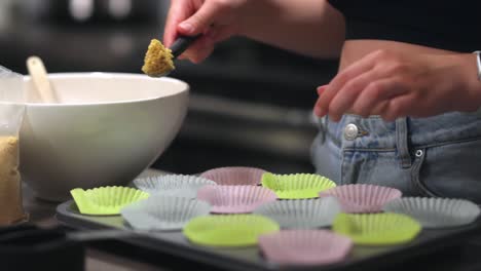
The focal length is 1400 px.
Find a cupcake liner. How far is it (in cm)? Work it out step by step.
Location: (228, 230)
Endpoints: (183, 232), (278, 227)
Size in the image = √((278 − 183)² + (232 − 227)²) = 95 px
Actual size ≈ 7.4 cm
Distance = focal length × actual size ÷ size in the image = 1400 × 7.4 ÷ 95 = 109.1 cm
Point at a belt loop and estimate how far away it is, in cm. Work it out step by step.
Location: (403, 142)
Endpoints: (400, 118), (406, 167)
Size in the image = √((406 − 400)² + (167 − 118)²) = 49 px
Actual size ≈ 4.9 cm
Distance = focal length × actual size ÷ size in the image = 1400 × 4.9 ÷ 49 = 140.0 cm
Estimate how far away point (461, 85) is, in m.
1.210
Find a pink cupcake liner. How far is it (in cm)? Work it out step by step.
Location: (304, 246)
Endpoints: (259, 245), (352, 247)
Size in the image = √((352 − 259)² + (247 − 245)²) = 93 px
Actual size ≈ 7.0 cm
Distance = focal length × actual size ÷ size in the image = 1400 × 7.0 ÷ 93 = 105.4 cm
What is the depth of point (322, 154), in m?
1.492
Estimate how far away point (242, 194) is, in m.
1.201
